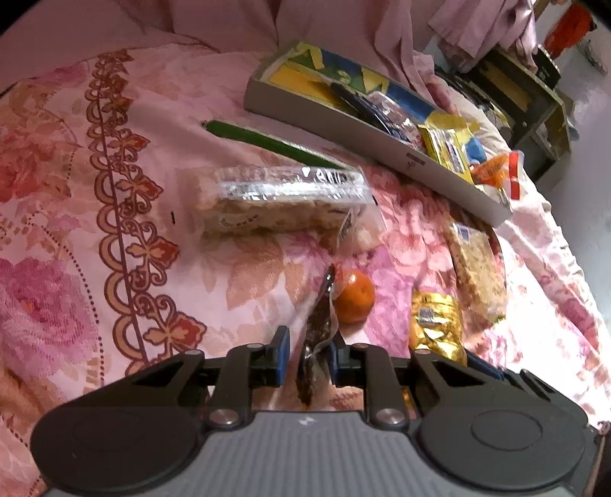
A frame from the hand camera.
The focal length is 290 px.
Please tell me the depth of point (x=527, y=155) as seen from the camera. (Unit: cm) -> The depth is 132.0 cm.
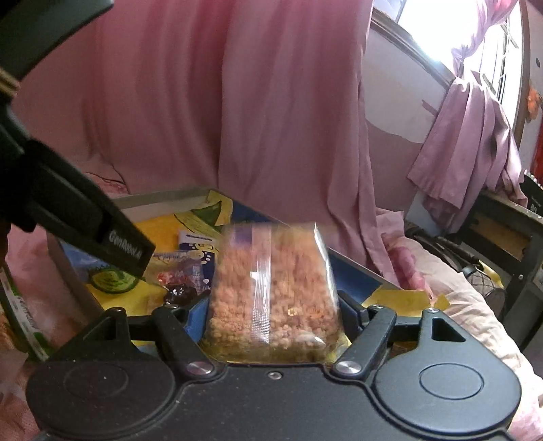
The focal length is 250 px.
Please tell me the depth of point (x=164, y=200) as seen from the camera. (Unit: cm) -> The depth is 29.4 cm.
